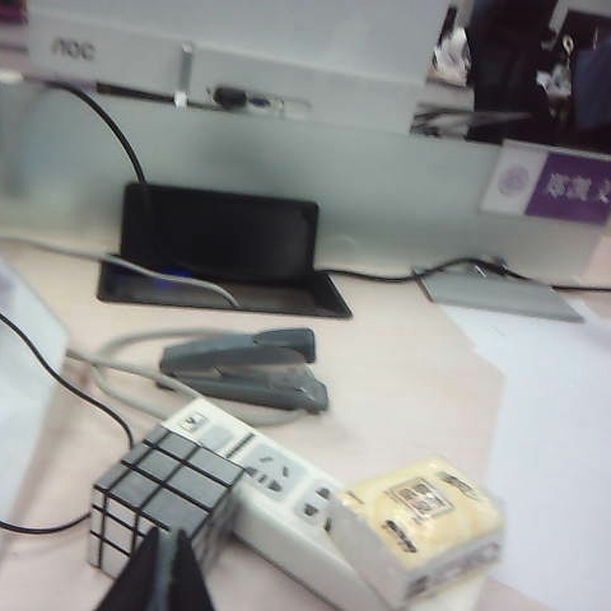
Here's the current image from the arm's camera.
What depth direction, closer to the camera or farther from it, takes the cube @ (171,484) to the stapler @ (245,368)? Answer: farther
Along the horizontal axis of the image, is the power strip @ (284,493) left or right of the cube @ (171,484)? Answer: right
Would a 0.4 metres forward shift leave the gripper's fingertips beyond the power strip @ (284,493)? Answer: yes
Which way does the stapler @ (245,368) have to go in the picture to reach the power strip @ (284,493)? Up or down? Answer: down
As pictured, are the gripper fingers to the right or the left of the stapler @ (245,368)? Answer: left
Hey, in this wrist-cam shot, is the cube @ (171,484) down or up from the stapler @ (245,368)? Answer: down
